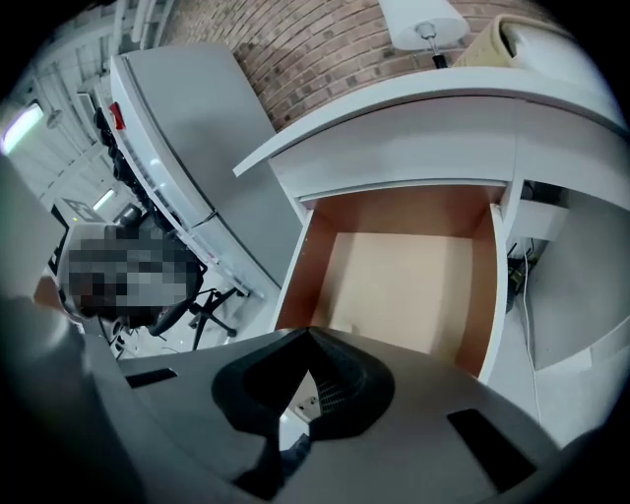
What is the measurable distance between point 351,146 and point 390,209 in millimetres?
111

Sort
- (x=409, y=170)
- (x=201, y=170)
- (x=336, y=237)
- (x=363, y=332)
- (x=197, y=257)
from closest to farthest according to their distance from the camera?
(x=409, y=170)
(x=363, y=332)
(x=336, y=237)
(x=201, y=170)
(x=197, y=257)

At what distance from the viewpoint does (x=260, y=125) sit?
1.842 ft

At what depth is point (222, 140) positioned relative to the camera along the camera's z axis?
17.67 inches

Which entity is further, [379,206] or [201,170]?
[201,170]

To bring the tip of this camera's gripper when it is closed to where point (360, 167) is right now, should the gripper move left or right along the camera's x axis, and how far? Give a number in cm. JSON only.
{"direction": "right", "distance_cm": 6.3}

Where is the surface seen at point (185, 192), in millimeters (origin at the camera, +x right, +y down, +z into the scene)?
(-430, -202, 391)

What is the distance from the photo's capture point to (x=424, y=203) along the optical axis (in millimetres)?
163

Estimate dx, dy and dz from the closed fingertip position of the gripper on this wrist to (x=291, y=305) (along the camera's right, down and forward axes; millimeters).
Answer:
(-32, 44, 155)

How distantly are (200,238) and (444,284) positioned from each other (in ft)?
3.389

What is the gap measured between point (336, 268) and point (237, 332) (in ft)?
3.579

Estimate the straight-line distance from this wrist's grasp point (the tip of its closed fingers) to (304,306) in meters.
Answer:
0.189

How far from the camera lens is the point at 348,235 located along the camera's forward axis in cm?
33.1

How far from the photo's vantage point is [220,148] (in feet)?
1.470

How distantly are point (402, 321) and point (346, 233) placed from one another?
21.1cm

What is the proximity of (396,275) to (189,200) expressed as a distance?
63.4 centimetres

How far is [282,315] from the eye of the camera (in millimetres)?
246

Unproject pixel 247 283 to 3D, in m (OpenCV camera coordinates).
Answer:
(-0.464, 0.217, 0.993)

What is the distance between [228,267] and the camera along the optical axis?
0.942m

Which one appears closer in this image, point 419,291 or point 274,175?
point 419,291

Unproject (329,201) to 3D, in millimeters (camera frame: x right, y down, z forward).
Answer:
(27, -84, 237)

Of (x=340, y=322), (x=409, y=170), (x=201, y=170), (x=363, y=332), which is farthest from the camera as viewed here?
(x=201, y=170)

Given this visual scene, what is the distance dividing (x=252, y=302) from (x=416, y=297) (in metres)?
1.129

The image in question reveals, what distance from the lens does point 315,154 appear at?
0.166 meters

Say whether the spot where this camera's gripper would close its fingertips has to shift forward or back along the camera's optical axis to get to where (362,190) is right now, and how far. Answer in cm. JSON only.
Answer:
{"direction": "forward", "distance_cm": 7.8}

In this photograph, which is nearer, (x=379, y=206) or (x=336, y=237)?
(x=379, y=206)

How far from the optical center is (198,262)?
89.7 centimetres
